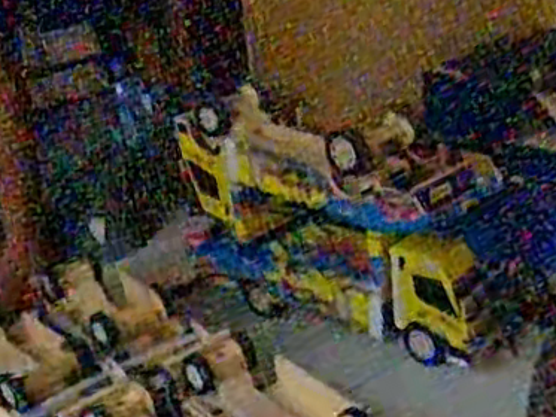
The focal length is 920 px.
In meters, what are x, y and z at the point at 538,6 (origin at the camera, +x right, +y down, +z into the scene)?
(0.321, -0.249, 1.152)

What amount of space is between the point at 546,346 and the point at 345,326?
28.4cm

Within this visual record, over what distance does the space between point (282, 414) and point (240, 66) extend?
1.876 feet

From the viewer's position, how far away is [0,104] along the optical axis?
1423mm

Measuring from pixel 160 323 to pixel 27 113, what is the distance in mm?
437

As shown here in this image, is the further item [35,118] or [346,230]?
[35,118]

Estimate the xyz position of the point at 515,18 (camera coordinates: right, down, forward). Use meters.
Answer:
(0.302, -0.243, 1.190)

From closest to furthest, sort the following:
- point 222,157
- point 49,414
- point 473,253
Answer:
point 49,414 → point 473,253 → point 222,157

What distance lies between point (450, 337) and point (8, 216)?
2.311 ft

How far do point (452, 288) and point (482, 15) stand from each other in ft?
1.19

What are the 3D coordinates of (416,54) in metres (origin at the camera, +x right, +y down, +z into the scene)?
(0.195, -0.217, 1.306)

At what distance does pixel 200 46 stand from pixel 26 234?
0.41m

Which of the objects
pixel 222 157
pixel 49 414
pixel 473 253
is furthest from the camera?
pixel 222 157

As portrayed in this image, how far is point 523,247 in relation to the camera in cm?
114.6

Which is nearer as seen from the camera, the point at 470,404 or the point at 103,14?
the point at 470,404

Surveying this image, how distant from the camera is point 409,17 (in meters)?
1.29

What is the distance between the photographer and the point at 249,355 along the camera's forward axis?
1087 millimetres

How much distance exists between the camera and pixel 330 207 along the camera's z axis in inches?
47.08

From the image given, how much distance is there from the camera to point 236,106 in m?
1.32

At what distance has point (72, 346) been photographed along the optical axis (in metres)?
1.14

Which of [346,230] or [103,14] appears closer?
[346,230]

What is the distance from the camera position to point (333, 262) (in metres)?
1.28

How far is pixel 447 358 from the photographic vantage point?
121.7 cm
